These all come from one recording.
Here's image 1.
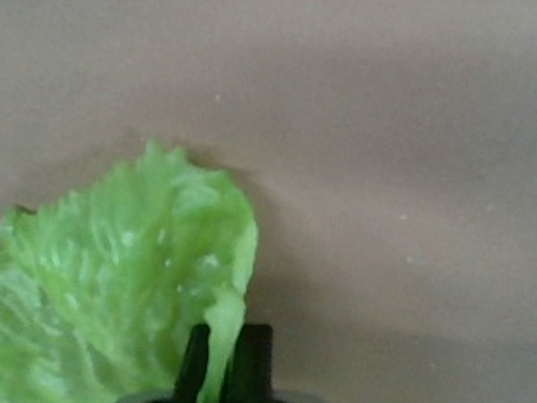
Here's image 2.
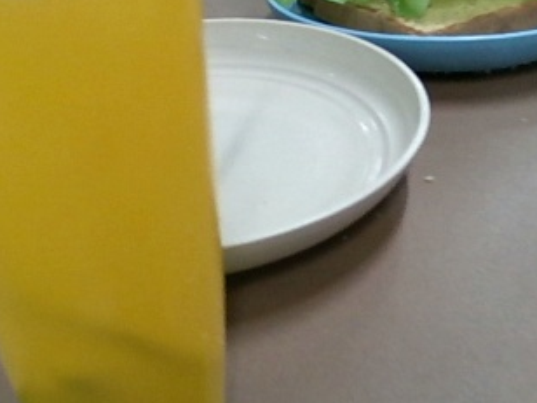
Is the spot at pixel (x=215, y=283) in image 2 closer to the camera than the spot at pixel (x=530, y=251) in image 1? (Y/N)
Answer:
Y
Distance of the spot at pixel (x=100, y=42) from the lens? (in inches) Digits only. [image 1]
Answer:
5.8
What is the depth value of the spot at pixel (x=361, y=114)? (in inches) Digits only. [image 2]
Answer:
11.3
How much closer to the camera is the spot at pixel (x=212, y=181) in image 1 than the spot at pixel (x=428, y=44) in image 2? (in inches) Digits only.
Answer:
6.3
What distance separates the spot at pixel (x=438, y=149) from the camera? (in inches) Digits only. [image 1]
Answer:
6.0
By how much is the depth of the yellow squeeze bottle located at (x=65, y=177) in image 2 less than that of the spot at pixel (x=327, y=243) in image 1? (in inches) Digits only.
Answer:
3.0
